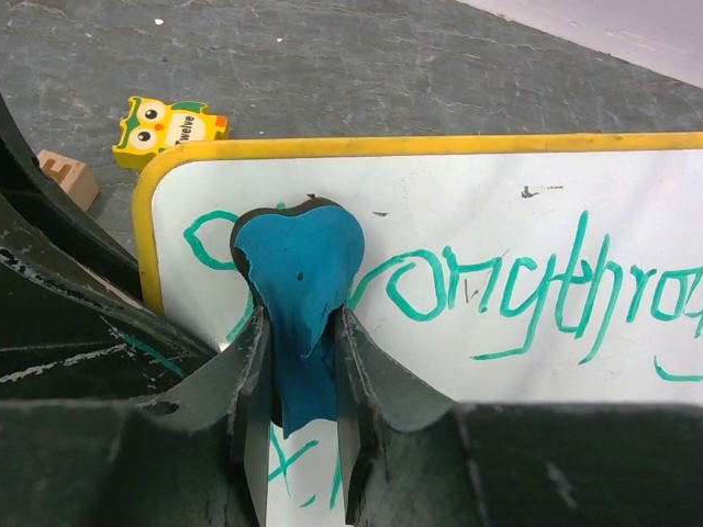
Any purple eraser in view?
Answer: no
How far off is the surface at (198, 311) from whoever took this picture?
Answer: approx. 5.8 in
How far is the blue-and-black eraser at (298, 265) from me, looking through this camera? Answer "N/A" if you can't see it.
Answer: approx. 5.1 in
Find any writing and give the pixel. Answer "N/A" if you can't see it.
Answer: (528, 298)
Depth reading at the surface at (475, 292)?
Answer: approx. 6.8 in
